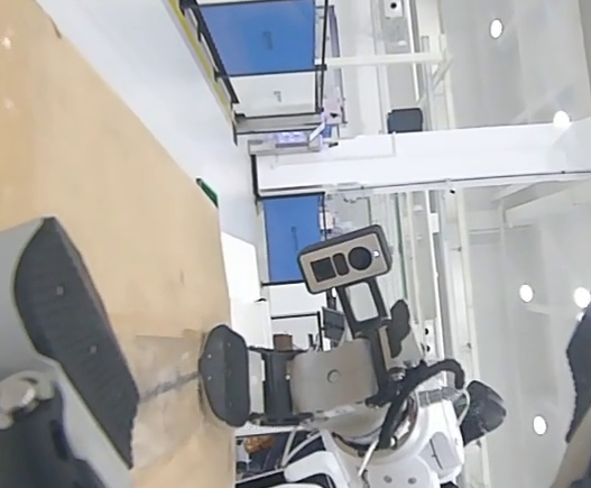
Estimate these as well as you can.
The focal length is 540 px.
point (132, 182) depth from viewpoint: 0.22 m
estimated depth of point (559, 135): 5.36 m
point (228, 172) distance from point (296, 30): 1.71 m
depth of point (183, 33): 3.98 m
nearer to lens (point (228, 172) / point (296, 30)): point (296, 30)
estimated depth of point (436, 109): 7.14 m
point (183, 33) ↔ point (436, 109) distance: 4.20 m
